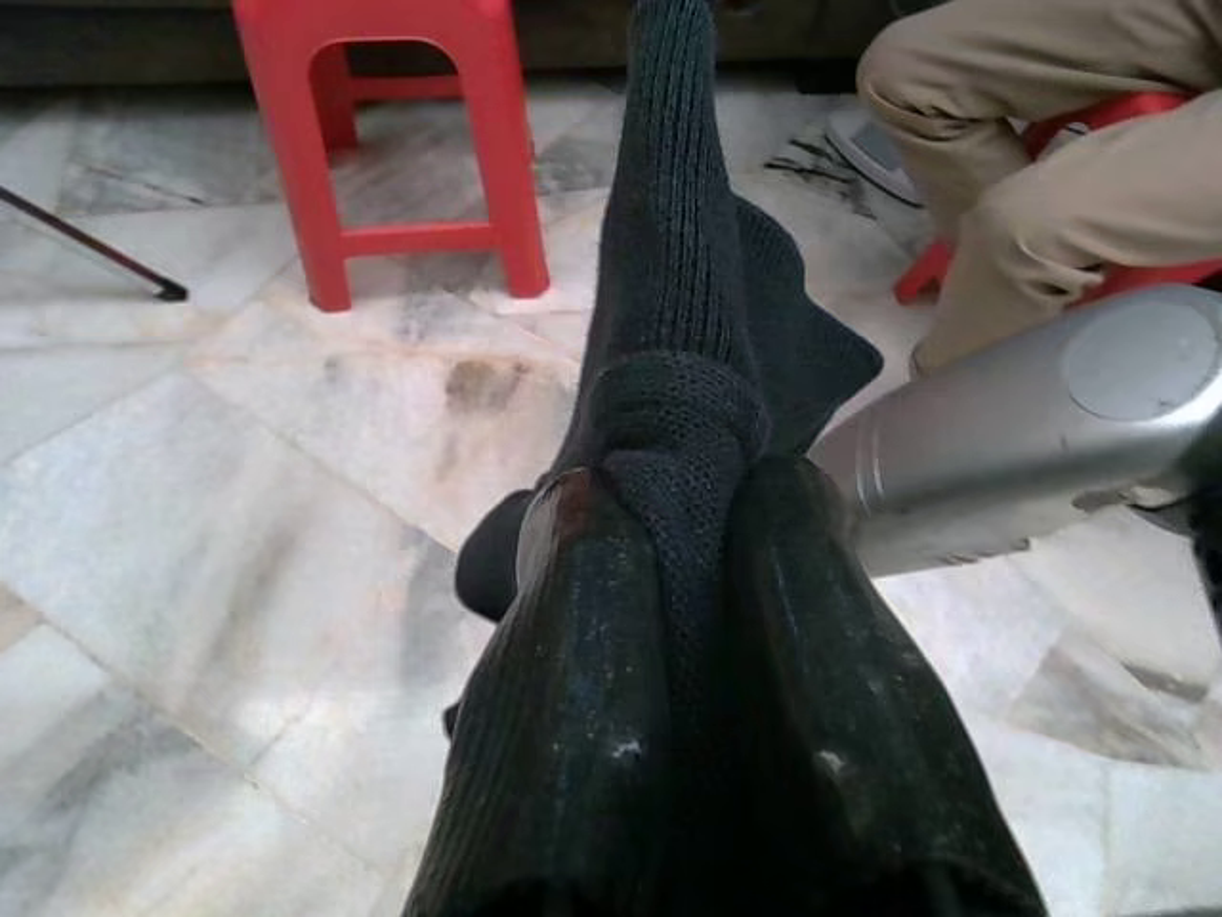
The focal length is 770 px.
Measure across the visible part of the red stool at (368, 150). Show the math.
True span ≈ 29.5 cm
Opposite edges: (280, 162), (528, 129)
Span in the image = √((528 - 280)² + (162 - 129)²) = 250 px
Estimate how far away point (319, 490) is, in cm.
94.6
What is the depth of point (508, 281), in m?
1.101
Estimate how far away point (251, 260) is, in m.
1.106
